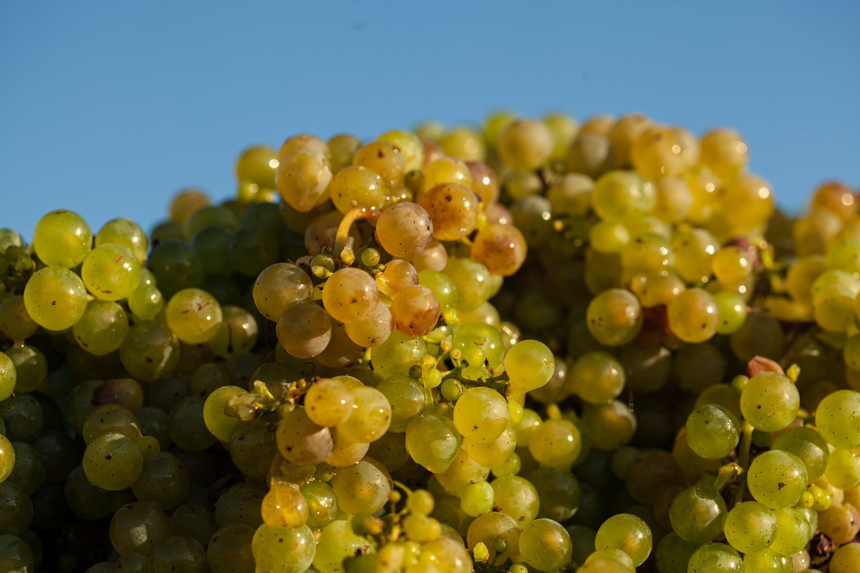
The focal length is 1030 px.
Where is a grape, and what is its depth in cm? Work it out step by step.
Pixel: (55, 298)
Edge pixels: (36, 270), (72, 324)
Size in the image = √((72 - 36)² + (324 - 270)²) = 65 px
True size ≈ 1.4 cm
Depth = focal length · true size / size in the image = 1030 · 1.4 / 65 = 22.2 cm
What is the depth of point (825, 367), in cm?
27.1
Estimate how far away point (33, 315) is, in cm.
23.3
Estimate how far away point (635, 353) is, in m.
0.27
